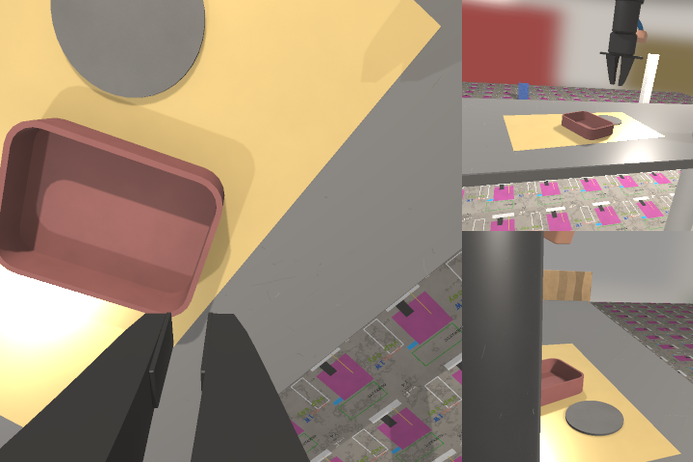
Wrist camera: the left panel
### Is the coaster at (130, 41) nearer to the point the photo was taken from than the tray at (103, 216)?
Yep

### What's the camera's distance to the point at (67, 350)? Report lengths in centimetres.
34.2 cm

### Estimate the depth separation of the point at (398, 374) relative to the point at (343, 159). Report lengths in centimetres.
100.5 cm

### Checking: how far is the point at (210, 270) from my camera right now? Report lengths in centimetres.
31.3 cm

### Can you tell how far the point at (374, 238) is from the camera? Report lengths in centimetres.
30.1 cm

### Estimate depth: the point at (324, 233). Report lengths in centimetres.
30.1 cm

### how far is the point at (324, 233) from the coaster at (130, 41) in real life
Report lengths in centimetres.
19.7 cm

